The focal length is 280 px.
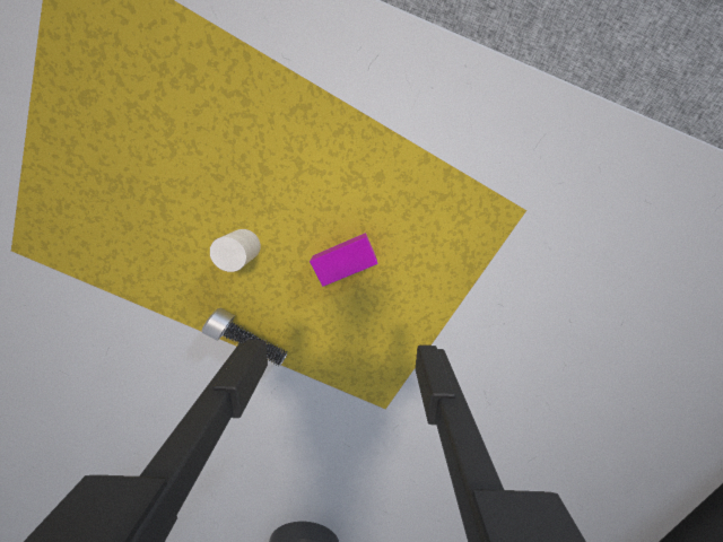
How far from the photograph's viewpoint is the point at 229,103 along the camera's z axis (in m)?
0.20

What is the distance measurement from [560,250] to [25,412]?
54.4 cm

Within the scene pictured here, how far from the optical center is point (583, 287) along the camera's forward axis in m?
0.25

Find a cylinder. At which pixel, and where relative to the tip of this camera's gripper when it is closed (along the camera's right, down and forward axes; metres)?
[235,250], offset (-0.082, -0.053, 0.076)

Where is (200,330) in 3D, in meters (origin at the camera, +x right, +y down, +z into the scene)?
(-0.148, 0.055, 0.260)

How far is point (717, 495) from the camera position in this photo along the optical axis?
33.5 centimetres

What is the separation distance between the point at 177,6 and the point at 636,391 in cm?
50.0

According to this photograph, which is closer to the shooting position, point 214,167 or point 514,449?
point 214,167

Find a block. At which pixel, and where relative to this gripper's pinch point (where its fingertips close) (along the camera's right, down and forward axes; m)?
[343, 260], offset (-0.004, -0.047, 0.091)

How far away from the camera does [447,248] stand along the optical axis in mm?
234

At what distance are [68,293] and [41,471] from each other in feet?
0.80

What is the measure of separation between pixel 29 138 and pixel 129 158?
7.1cm

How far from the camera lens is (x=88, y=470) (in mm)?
320

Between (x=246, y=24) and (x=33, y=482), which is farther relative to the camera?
(x=33, y=482)

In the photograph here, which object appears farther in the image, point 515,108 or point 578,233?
point 578,233

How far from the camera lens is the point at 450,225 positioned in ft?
0.75

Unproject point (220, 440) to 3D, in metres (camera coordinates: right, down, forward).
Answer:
(-0.152, 0.184, 0.305)

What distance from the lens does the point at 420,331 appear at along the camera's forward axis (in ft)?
0.85

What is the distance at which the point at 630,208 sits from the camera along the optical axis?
22.4cm

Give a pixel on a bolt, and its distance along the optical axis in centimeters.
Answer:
[229,330], 24.0 centimeters
